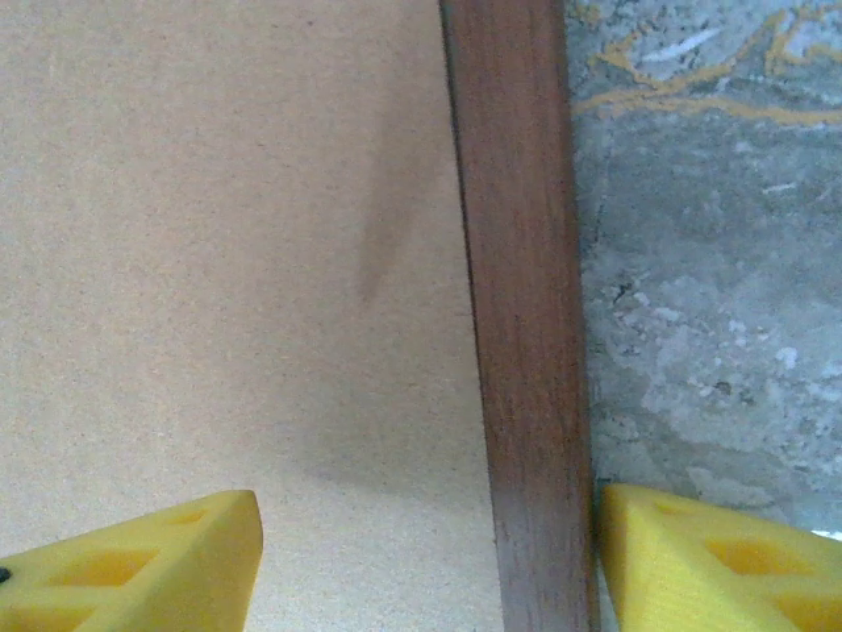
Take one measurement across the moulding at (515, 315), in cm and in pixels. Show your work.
Real span ≈ 1.8 cm
Edges: (474, 319), (582, 311)
Apparent span = √((582 − 474)² + (319 − 311)²) = 108 px
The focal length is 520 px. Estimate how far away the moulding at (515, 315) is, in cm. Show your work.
Distance = focal length × real span / apparent span = 520 × 1.8 / 108 = 8.7 cm
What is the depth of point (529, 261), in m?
0.087
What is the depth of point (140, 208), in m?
0.125
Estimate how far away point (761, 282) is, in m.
0.079
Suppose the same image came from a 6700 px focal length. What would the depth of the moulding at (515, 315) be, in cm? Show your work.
Distance = focal length × real span / apparent span = 6700 × 1.8 / 108 = 111.7 cm
